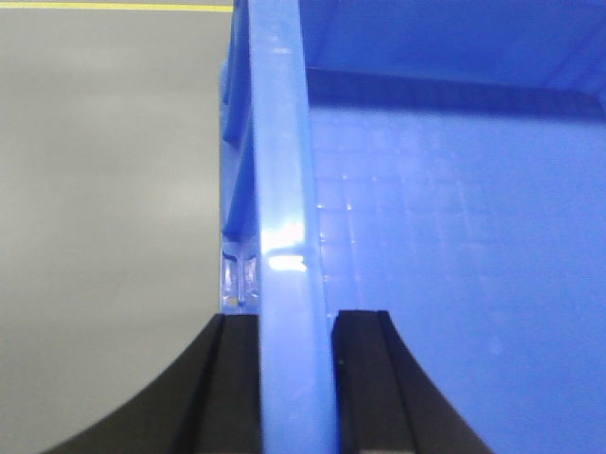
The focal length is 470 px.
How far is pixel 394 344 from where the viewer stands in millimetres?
96

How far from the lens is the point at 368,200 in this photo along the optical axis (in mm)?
305

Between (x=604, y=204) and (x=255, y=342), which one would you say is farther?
(x=604, y=204)

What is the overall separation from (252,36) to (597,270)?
0.30 metres

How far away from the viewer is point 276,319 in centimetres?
10.0

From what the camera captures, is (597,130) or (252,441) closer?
(252,441)

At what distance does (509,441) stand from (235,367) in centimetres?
24.7

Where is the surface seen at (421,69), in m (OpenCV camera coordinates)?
(0.097, -0.101, 0.349)

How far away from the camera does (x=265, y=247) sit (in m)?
0.09

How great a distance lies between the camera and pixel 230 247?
412mm

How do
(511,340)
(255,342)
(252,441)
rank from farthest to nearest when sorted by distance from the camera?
(511,340)
(255,342)
(252,441)

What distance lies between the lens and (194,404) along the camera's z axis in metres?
0.08

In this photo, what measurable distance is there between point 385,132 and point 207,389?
10.67 inches

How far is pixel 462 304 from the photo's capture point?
0.28m

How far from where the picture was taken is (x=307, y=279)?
112mm

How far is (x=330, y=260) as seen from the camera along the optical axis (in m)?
0.33

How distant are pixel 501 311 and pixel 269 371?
9.53 inches

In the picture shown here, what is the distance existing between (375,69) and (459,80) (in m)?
0.07

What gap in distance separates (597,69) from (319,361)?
0.38 m

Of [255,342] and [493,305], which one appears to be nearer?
[255,342]

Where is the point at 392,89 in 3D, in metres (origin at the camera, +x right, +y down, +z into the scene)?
(0.074, -0.086, 0.347)

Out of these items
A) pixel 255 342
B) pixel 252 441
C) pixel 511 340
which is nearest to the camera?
pixel 252 441

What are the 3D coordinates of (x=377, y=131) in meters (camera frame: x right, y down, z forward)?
(0.060, -0.052, 0.329)
